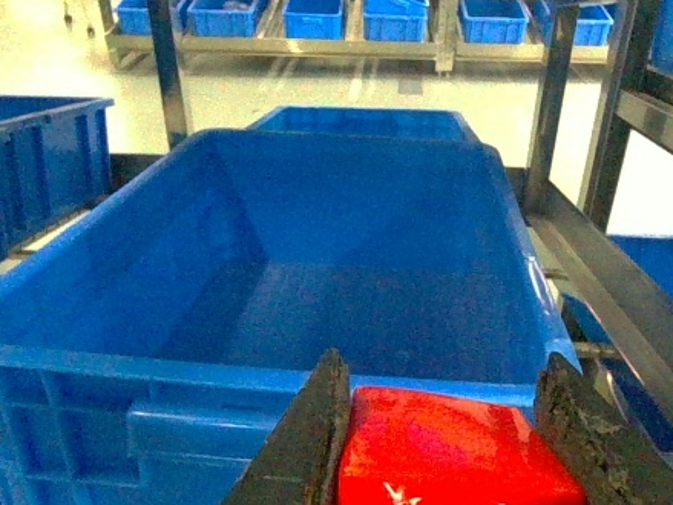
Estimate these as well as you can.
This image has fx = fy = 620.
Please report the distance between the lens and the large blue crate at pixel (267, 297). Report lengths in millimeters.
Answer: In camera coordinates, the large blue crate at pixel (267, 297) has a depth of 685 mm.
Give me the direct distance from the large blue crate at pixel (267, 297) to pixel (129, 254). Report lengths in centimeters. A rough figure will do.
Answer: Pixel (129, 254) lies at a distance from the large blue crate at pixel (267, 297) of about 21 cm.
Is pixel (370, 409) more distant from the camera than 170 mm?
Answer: No.
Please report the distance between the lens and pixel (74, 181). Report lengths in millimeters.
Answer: Along the camera's viewing axis, pixel (74, 181) is 1067 mm out.
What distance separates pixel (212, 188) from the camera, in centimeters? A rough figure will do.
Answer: Pixel (212, 188) has a depth from the camera of 69 cm.
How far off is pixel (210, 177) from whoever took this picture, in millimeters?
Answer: The depth of pixel (210, 177) is 692 mm.
